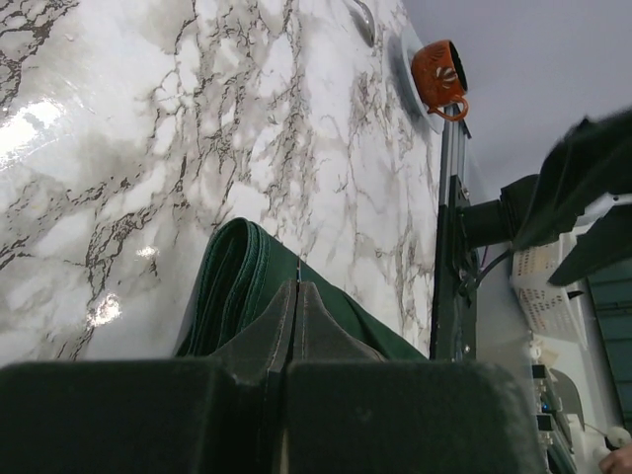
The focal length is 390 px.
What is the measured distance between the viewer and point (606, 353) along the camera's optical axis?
209.3 cm

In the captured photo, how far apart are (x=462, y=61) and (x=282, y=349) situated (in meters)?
0.744

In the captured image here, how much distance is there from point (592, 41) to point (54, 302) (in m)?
0.803

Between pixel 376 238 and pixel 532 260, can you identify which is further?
pixel 532 260

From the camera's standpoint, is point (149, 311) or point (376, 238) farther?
point (376, 238)

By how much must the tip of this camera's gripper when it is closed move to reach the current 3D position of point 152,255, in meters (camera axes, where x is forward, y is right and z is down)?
(0.012, -0.063, -0.013)

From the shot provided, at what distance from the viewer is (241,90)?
0.762 ft

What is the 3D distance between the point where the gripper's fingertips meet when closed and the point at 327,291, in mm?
107

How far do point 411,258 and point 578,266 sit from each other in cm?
16.3

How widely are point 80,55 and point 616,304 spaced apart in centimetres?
278.1

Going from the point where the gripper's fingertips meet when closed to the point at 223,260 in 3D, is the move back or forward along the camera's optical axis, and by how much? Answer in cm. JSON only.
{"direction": "forward", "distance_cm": 3.6}

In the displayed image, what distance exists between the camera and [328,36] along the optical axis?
0.352 metres

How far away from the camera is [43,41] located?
0.468ft

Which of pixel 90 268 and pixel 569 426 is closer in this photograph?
pixel 90 268

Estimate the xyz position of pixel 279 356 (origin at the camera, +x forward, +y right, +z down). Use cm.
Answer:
(7.8, -0.8, 2.3)

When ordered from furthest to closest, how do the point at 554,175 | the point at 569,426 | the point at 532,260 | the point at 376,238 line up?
the point at 569,426
the point at 532,260
the point at 376,238
the point at 554,175

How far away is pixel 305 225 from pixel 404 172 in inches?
8.80

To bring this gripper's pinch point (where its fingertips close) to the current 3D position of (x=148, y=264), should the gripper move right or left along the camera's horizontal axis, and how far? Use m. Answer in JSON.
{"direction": "left", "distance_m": 0.064}

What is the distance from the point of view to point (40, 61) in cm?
14.0

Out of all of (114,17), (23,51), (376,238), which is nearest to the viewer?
(23,51)

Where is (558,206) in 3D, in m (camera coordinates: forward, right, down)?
(0.251, 0.157, -0.023)

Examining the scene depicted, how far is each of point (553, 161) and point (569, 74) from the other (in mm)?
524

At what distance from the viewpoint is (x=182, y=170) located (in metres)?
0.183

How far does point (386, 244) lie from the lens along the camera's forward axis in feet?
1.179

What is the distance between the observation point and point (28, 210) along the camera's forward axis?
0.127 m

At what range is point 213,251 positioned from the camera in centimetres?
18.3

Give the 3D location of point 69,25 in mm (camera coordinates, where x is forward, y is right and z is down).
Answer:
(152, -99, -86)
